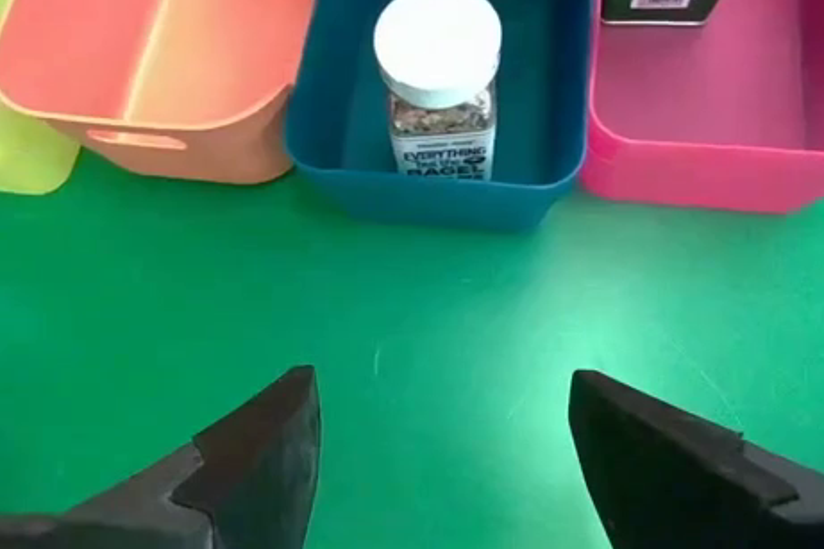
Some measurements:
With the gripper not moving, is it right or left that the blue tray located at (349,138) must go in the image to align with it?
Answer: Right
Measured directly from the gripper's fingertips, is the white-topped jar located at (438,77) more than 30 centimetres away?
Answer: No
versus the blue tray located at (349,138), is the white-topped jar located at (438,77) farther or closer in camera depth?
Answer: Closer
